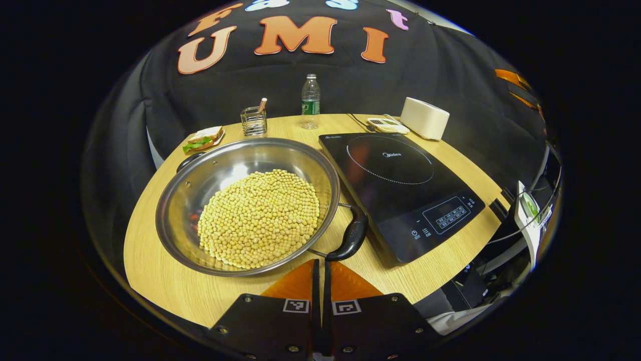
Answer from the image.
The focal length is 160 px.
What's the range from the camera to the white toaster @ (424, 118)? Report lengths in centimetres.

Roughly 48.1 centimetres

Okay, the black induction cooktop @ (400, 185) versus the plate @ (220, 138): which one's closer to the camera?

The black induction cooktop

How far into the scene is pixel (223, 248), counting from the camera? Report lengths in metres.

Roughly 0.173 metres

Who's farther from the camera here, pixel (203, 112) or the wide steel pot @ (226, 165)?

Pixel (203, 112)

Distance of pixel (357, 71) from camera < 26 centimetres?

No

